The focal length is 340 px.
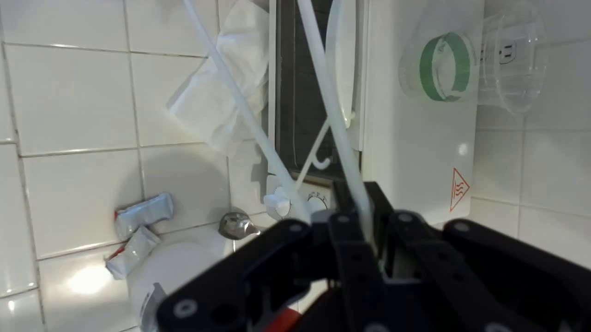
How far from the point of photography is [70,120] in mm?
366

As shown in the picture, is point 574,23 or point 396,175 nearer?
point 396,175

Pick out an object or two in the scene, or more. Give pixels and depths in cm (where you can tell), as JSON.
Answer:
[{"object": "white hanger", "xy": [333, 104]}, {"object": "clear cup", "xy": [445, 67]}, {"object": "silver spoon", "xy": [236, 224], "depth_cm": 46.0}]

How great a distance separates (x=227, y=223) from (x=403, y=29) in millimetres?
313

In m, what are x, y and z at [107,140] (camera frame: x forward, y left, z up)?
(0.387, 0.216, 0.030)

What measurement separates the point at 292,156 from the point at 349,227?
324 millimetres

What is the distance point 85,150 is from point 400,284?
0.388m

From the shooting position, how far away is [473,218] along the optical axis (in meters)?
0.558

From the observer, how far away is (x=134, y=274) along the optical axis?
1.337 ft

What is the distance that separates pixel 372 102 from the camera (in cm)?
33.5

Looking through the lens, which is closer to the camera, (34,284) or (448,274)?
(448,274)

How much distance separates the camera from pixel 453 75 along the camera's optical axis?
329 millimetres

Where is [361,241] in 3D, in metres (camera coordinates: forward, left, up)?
(0.106, -0.020, -0.024)

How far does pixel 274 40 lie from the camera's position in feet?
1.497

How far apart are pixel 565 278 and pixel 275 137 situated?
39.2 centimetres

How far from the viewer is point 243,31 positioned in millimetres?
461

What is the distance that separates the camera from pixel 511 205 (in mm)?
510

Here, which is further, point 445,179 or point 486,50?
point 486,50
